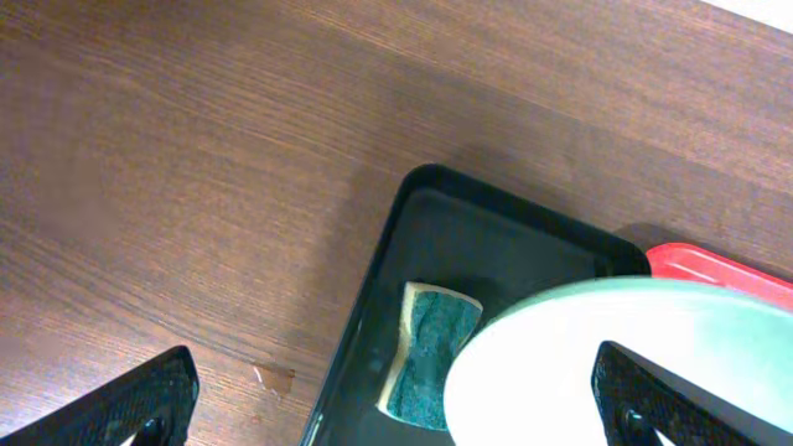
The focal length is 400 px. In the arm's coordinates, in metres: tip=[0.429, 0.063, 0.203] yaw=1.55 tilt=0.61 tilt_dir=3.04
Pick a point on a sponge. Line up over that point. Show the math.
Sponge: at (426, 353)
Spot straight below the gripper: (378, 310)
Error right in the image ≈ 0.033 m
Error up in the image ≈ -0.027 m
Image right, in the arm's axes = (cos(yaw), sin(yaw)) = (cos(1.55), sin(1.55)) = (0.021, 1.000)
Image up, in the arm's axes = (-sin(yaw), cos(yaw)) = (-1.000, 0.021)
Move = error right × image right + error up × image up = 0.033 × (0.021, 1.000) + (-0.027) × (-1.000, 0.021) = (0.028, 0.032) m
New position = tip + move = (0.429, 0.063) + (0.028, 0.032) = (0.457, 0.095) m
Distance to move = √(0.028² + 0.032²) = 0.043 m
Lined up already (within 0.02 m)? 0.043 ≥ 0.02, so no
